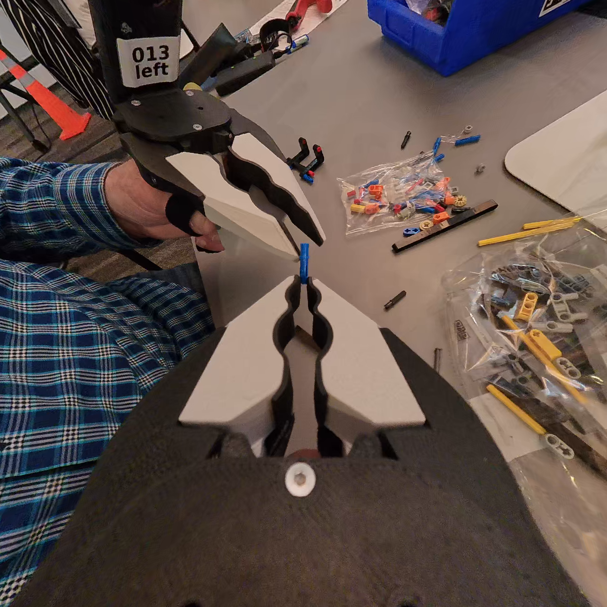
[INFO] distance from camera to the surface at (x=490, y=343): 20.1 centimetres
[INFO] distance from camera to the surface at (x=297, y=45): 51.8 centimetres
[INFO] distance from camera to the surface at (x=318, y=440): 21.2 centimetres
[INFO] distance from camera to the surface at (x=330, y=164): 34.0 centimetres
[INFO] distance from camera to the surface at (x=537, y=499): 16.0 centimetres
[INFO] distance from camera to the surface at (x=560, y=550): 14.9 centimetres
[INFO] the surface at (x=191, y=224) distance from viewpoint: 17.6 centimetres
